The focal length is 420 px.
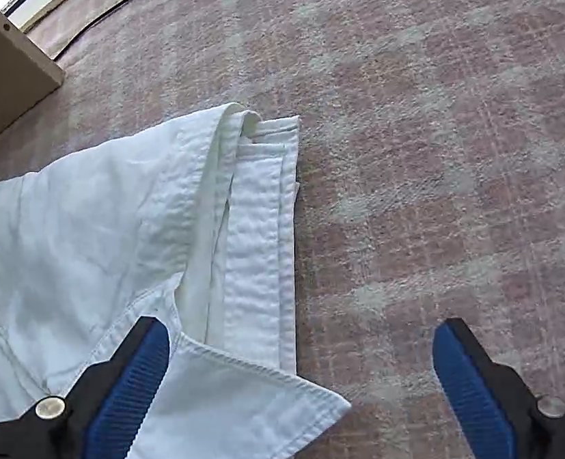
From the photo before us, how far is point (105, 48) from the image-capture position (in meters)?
0.27

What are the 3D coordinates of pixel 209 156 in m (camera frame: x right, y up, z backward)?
(-0.031, 0.031, -0.177)

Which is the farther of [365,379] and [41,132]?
[41,132]

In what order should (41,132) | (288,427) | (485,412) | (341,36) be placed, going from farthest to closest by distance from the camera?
(41,132)
(341,36)
(288,427)
(485,412)

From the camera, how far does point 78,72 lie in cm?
27.6

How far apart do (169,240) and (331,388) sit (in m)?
0.09

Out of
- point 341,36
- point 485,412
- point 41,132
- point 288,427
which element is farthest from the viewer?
point 41,132

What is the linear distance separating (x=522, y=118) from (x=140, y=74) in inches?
8.48

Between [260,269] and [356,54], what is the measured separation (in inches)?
4.19

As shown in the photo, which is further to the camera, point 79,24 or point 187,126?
point 79,24

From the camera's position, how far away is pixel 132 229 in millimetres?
178

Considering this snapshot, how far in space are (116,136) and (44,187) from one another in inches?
2.12

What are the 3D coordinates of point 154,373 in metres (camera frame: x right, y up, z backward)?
(-0.032, -0.036, -0.099)

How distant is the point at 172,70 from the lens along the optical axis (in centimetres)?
22.9

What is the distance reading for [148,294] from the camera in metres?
0.17

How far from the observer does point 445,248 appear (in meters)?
0.15

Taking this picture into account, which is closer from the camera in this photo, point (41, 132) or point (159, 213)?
point (159, 213)

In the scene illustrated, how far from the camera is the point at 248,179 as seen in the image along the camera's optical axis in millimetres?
182

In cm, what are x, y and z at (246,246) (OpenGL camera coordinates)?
(-1.5, -0.7, -17.5)

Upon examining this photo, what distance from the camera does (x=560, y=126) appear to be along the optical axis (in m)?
0.14

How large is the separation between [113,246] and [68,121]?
140 mm

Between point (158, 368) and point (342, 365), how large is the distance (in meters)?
0.08

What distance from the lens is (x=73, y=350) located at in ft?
0.59
